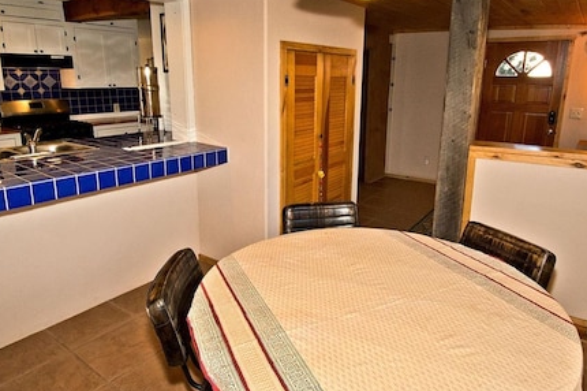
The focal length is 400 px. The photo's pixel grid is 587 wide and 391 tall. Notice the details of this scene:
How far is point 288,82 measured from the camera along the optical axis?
2804 millimetres

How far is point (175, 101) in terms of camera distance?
3218 millimetres

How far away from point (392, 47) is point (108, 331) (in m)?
4.94

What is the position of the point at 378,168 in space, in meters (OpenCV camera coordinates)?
(1.26, -0.41, 5.91)

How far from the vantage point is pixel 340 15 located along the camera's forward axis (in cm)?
316

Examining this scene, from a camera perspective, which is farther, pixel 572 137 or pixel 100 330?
pixel 572 137

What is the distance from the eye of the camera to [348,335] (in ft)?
4.14

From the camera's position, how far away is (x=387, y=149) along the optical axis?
6.04 meters

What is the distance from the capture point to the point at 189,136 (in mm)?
3225

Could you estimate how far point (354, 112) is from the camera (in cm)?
361

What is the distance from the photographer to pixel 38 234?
7.90ft

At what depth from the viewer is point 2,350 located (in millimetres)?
2358

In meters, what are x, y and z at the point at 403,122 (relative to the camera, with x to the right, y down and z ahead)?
(1.61, -1.08, 5.83)

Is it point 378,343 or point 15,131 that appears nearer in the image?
point 378,343

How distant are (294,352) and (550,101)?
16.8ft

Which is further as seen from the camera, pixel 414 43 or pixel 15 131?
pixel 414 43

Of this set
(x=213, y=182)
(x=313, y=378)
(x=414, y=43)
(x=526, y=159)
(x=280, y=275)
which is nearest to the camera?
(x=313, y=378)

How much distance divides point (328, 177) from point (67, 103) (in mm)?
3651

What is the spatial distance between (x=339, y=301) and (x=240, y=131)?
178cm

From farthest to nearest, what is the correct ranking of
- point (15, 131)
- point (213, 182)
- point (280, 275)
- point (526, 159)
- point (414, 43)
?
point (414, 43) → point (15, 131) → point (213, 182) → point (526, 159) → point (280, 275)

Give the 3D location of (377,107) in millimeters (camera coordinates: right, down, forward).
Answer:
(1167, -1232, 5506)

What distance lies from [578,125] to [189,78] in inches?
182

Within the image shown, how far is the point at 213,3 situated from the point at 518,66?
4115mm
